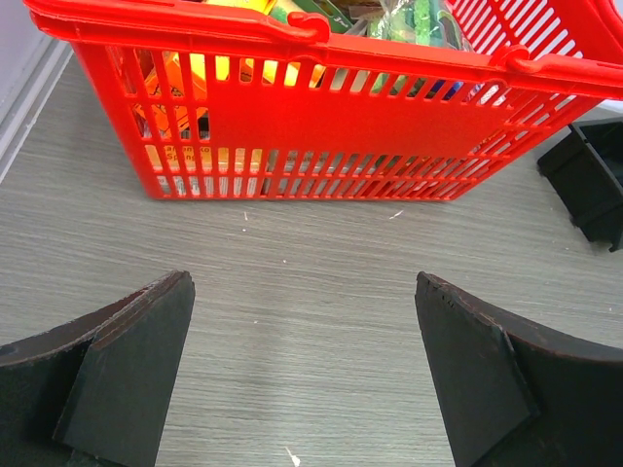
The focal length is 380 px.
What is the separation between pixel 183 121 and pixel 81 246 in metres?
0.166

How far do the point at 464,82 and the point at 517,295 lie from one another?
0.305 m

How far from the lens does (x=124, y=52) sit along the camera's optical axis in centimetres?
22.0

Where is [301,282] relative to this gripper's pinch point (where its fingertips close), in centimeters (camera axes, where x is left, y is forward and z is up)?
(0.8, 25.3, -3.1)

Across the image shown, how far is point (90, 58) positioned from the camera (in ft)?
0.726

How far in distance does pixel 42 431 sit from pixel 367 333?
13.85 inches

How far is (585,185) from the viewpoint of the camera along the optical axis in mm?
523

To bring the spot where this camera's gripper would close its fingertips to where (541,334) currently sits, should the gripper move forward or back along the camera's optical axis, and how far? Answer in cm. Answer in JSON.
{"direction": "back", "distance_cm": 6.3}

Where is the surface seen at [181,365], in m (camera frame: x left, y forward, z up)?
(0.116, 0.338, -0.115)

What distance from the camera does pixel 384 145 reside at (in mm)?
347

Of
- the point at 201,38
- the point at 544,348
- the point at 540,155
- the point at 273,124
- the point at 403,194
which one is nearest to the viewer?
the point at 544,348

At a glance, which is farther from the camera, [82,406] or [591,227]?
[591,227]

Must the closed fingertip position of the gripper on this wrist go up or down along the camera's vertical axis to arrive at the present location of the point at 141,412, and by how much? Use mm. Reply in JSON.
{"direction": "down", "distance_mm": 30}

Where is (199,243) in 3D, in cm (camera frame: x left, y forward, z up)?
(11.7, 39.3, -0.8)

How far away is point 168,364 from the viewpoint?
12.3 cm

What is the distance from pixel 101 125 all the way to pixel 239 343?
0.956ft

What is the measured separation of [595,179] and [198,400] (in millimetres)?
557

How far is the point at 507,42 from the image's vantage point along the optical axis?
0.426 m

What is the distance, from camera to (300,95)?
0.272m

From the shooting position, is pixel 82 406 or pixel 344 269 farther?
pixel 344 269

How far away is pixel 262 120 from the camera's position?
293 mm

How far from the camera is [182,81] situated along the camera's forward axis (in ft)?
0.806

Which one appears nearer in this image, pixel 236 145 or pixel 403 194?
pixel 236 145

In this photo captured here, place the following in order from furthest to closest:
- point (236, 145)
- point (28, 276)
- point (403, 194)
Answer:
point (403, 194), point (28, 276), point (236, 145)

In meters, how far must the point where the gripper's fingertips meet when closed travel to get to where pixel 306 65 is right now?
0.158

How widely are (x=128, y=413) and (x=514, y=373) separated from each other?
0.301 ft

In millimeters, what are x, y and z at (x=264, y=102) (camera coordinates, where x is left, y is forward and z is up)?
(35, 274, 96)
